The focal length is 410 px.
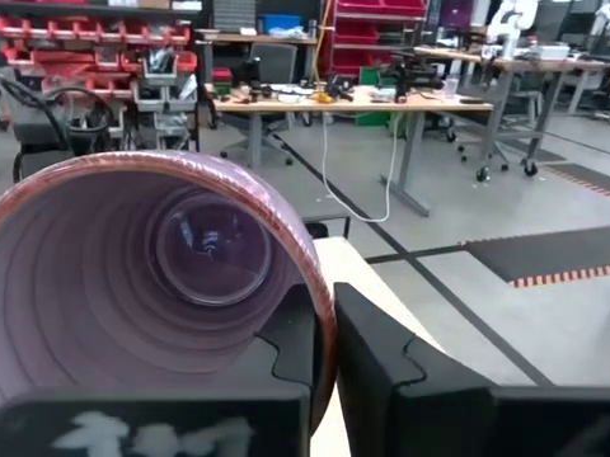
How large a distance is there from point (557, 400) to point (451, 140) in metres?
4.658

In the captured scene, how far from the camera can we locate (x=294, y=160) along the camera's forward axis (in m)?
3.671

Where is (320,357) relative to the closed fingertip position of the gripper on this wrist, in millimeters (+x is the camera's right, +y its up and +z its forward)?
(-1, -9, -20)

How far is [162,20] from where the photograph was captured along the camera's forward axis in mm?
1909

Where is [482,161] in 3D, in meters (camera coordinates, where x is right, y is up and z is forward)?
(1.507, 0.570, 3.604)

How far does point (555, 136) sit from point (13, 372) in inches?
231.13

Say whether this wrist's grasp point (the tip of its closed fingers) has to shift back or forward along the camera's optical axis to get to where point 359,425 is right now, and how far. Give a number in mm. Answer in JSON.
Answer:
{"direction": "back", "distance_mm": 34}

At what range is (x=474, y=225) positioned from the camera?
2.842 m

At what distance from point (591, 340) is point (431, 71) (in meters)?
1.824

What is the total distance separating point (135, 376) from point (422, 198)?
3.177m

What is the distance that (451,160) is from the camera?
157.99 inches

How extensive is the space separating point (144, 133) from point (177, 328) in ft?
7.182

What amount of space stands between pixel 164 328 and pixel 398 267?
2.253 m

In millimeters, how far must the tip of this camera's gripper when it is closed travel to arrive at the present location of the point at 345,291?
12

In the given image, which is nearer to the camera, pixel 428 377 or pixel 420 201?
pixel 428 377

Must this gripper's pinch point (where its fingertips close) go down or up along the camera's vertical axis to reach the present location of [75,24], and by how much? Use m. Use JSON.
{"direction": "up", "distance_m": 0.962}

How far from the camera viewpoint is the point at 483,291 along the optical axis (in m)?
2.180

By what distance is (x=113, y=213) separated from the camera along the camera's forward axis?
0.430 ft

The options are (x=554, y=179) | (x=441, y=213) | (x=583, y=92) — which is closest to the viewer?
(x=441, y=213)

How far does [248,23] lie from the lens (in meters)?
3.866

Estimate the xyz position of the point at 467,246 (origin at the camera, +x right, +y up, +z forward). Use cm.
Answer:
(98.5, -11.3, 257.3)

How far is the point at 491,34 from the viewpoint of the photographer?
3.567 meters

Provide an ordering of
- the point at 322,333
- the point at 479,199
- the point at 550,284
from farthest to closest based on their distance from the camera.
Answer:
the point at 479,199
the point at 550,284
the point at 322,333

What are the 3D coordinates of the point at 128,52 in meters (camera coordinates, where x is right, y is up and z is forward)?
(-0.855, 0.855, 1.944)

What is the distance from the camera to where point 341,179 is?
11.011 ft

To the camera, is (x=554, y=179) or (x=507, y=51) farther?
(x=554, y=179)

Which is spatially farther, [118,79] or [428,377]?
[118,79]
